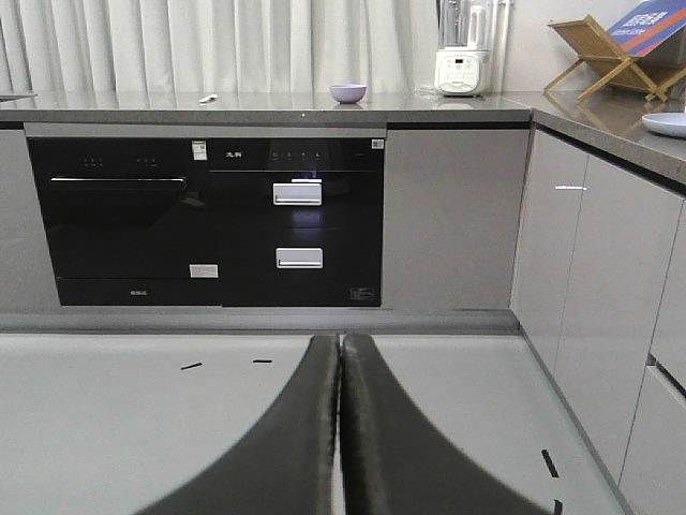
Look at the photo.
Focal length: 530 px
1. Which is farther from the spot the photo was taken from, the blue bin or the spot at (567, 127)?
no blue bin in this image
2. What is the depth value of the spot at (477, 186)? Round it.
6 ft
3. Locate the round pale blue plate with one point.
(667, 126)
